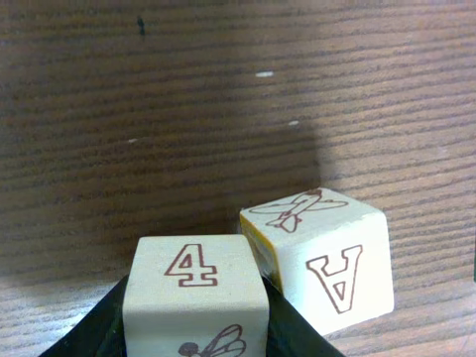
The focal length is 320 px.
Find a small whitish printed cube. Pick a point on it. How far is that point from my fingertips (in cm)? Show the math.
Where the fingertips would meet: pixel (191, 293), depth ≈ 9.5 cm
Small whitish printed cube: pixel (195, 307), depth ≈ 7.0 cm
Forward = object depth − fingertip depth = 7.0 − 9.5 = -2.5 cm
Right of the fingertips ≈ 0.1 cm
Down from the fingertips ≈ -0.6 cm
Distance = √(forward² + right² + down²) = √((-2.5)² + 0.1² + (-0.6)²) = 2.6 cm
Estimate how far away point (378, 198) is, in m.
0.114
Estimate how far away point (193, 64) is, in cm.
9.4
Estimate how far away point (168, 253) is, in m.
0.087
